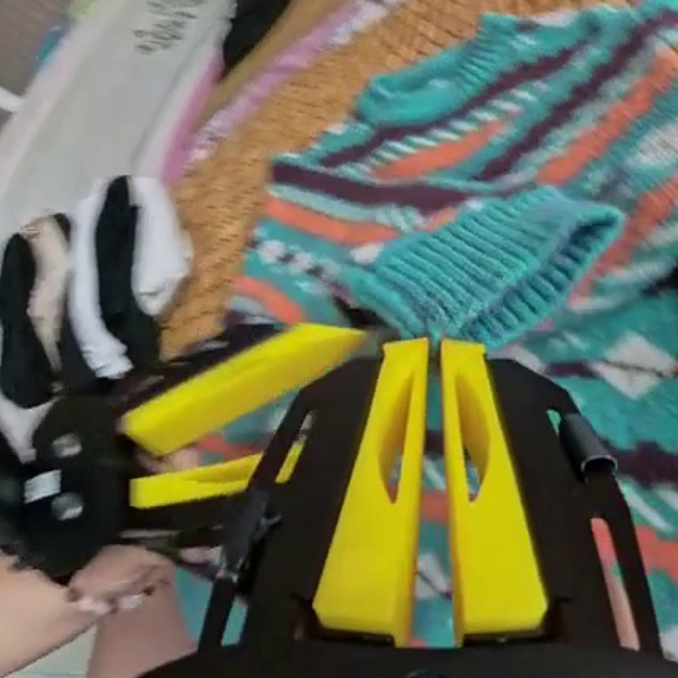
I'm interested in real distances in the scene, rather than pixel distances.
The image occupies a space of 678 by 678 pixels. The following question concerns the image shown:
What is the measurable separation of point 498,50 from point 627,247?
0.265m

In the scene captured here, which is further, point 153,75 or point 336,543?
point 153,75

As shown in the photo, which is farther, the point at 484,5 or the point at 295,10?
the point at 295,10

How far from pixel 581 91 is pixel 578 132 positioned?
0.041 metres

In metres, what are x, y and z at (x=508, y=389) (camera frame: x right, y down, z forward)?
(0.037, 0.011, 0.093)

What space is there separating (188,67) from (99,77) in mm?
318

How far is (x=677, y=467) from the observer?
156mm

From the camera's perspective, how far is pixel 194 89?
140.7 cm

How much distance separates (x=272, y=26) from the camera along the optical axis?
3.758 feet

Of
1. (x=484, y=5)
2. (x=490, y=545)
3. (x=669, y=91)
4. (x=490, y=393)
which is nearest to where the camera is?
(x=490, y=545)

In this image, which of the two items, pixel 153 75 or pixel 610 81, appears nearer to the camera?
pixel 610 81

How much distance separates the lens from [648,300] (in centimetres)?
18.5

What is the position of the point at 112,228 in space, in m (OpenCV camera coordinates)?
(-0.408, -0.192, 0.743)

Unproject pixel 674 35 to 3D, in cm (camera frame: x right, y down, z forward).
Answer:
(20.5, -20.2, 19.4)

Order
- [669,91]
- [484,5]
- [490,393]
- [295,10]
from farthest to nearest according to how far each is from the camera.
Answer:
1. [295,10]
2. [484,5]
3. [669,91]
4. [490,393]

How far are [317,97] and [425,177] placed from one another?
15.87 inches

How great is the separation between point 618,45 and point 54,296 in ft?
2.750

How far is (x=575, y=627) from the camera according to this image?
0.049 meters

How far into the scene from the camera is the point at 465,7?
0.448m

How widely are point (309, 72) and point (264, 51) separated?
45.8cm

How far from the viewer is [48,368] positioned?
741mm

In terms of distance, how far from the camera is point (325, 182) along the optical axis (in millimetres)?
463

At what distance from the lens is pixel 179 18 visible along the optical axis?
1.370m
